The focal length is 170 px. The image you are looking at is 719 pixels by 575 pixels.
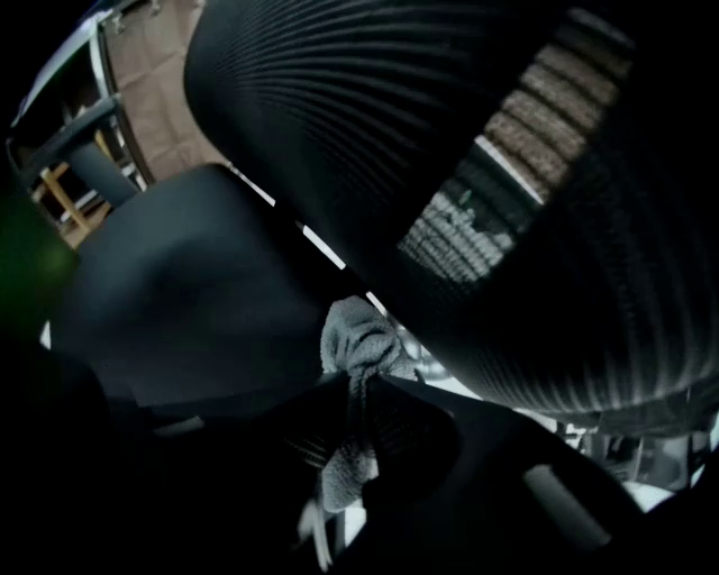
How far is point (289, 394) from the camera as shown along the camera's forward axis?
2.77 inches
